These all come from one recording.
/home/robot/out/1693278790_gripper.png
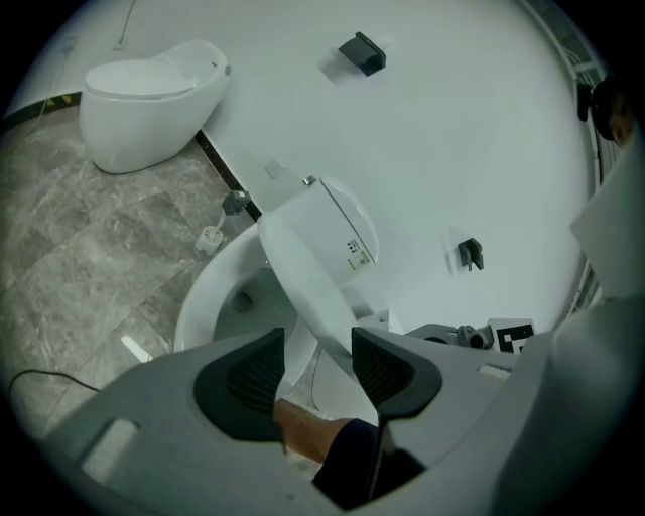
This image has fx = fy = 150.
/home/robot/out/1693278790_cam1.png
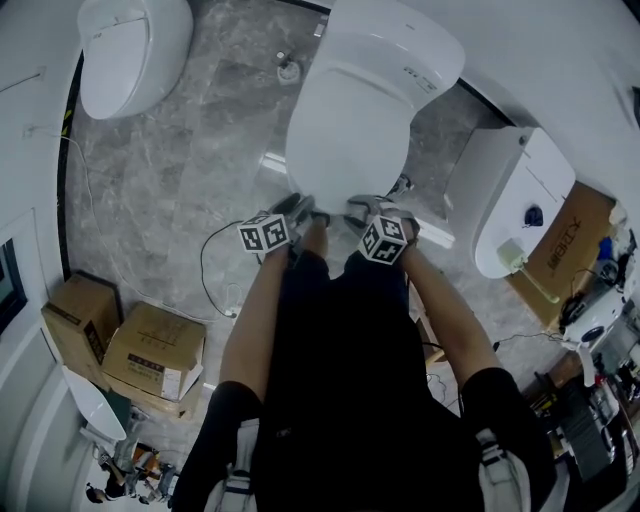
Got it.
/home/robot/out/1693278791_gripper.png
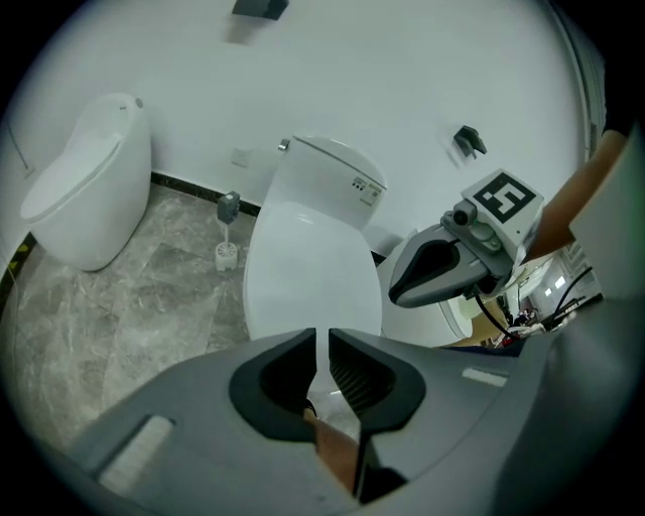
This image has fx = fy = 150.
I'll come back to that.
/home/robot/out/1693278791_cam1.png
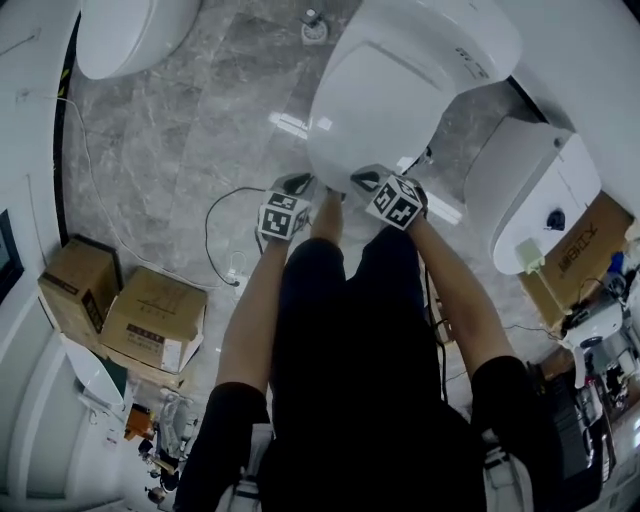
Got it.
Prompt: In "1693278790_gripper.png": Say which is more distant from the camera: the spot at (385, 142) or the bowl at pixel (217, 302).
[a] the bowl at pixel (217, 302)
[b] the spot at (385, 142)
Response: [b] the spot at (385, 142)

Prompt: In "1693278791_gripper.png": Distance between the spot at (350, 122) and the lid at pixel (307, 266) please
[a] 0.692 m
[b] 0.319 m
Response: [a] 0.692 m

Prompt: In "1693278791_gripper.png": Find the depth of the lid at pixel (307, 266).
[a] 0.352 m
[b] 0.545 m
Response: [a] 0.352 m

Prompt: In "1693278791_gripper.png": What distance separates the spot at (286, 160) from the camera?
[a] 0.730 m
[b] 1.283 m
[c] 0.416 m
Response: [c] 0.416 m

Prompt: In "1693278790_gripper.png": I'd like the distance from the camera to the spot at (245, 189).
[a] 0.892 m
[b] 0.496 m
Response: [a] 0.892 m

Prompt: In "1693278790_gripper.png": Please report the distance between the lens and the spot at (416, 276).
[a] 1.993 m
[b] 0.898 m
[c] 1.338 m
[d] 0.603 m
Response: [b] 0.898 m

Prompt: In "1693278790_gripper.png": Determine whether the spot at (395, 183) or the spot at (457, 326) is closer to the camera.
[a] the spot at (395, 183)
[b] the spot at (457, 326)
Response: [a] the spot at (395, 183)

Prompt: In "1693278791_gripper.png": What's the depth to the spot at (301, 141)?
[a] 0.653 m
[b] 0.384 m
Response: [b] 0.384 m

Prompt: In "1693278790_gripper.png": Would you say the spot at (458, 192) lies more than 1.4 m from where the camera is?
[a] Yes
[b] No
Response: [b] No

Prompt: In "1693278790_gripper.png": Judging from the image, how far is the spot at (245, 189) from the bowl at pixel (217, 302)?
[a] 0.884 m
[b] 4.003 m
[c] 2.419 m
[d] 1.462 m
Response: [a] 0.884 m

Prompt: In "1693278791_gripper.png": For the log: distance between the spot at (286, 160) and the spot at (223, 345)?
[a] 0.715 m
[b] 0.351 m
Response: [a] 0.715 m

